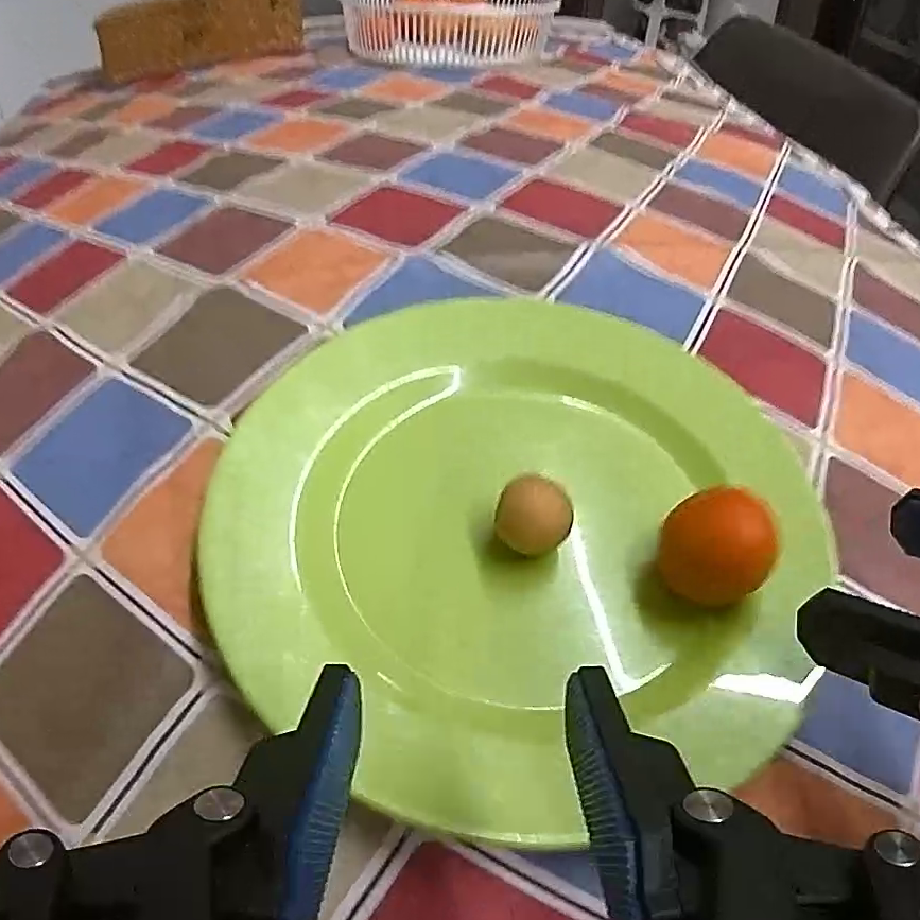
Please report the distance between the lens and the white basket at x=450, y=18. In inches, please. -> approx. 21.5 inches
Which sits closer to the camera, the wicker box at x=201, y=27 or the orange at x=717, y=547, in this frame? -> the orange
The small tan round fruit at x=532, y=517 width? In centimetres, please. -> approx. 2.6 centimetres
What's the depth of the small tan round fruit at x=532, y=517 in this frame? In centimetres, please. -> approx. 20.6 centimetres
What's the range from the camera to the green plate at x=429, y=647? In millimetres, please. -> approx. 199 millimetres
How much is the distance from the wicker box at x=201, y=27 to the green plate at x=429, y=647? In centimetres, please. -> approx. 78.2 centimetres
